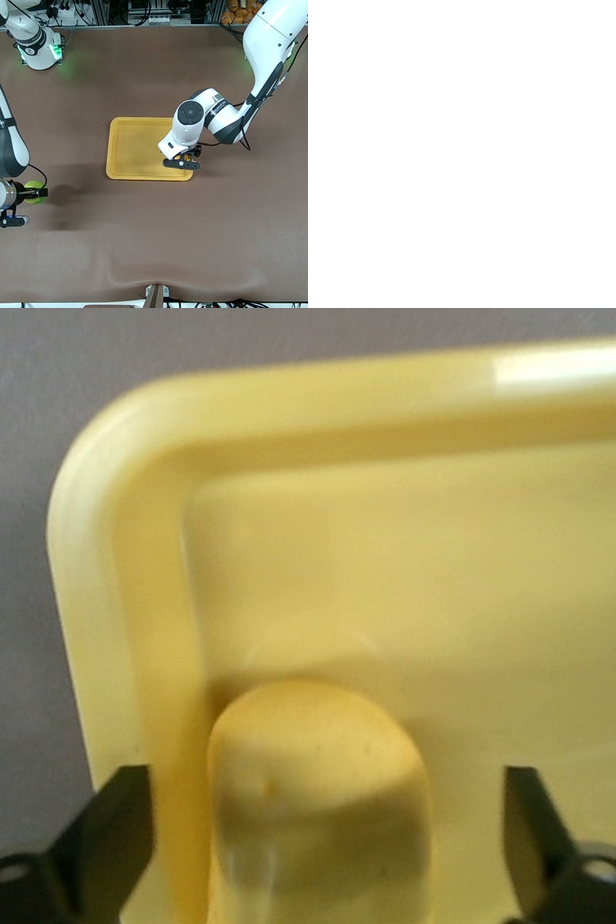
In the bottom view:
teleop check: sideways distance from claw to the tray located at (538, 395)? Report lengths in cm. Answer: Right: 5 centimeters
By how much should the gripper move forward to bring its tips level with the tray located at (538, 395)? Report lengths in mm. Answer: About 8 millimeters
